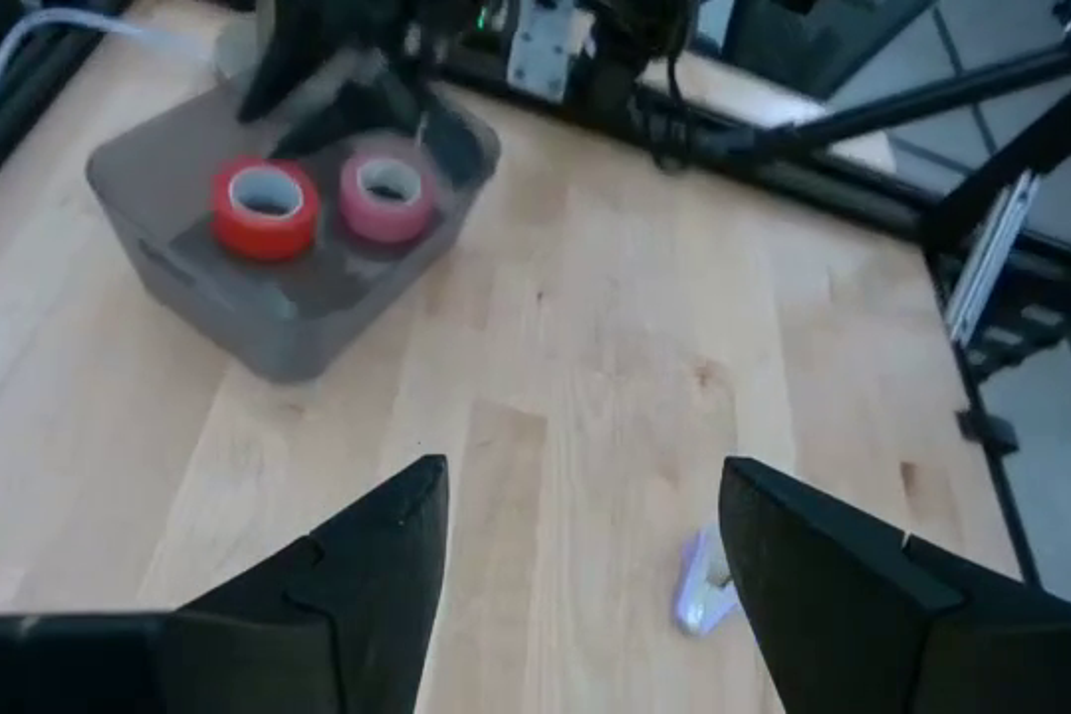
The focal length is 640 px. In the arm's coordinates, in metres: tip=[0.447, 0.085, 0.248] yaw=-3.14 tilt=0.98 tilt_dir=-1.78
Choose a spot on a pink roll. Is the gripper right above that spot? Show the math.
Pink roll: at (381, 197)
Where the gripper would land: (388, 683)
Offset right in the picture ≈ -0.043 m
Offset up in the picture ≈ 0.284 m
Picture right, in the arm's axes = (cos(yaw), sin(yaw)) = (cos(-3.14), sin(-3.14)) = (-1.000, -0.002)
Picture up, in the arm's axes = (-sin(yaw), cos(yaw)) = (0.002, -1.000)
Move = offset right × picture right + offset up × picture up = -0.043 × (-1.000, -0.002) + 0.284 × (0.002, -1.000) = (0.044, -0.284) m
Target = tip + move = (0.447, 0.085) + (0.044, -0.284) = (0.491, -0.199) m
Distance to move = √(0.044² + (-0.284)²) = 0.287 m
Lined up (within 0.02 m)? 0.287 ≥ 0.02, so no
